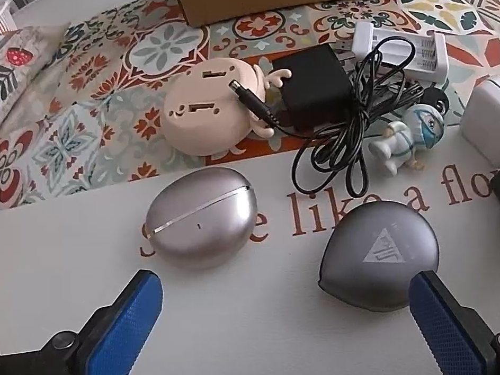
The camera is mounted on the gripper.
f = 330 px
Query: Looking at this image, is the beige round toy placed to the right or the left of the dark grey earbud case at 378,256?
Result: left
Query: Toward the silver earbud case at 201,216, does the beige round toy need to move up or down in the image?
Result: down
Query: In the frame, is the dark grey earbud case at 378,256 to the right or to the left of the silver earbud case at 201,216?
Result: right
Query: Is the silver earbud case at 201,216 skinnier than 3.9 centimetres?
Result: nope
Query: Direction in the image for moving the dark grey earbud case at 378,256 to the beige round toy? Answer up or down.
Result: up
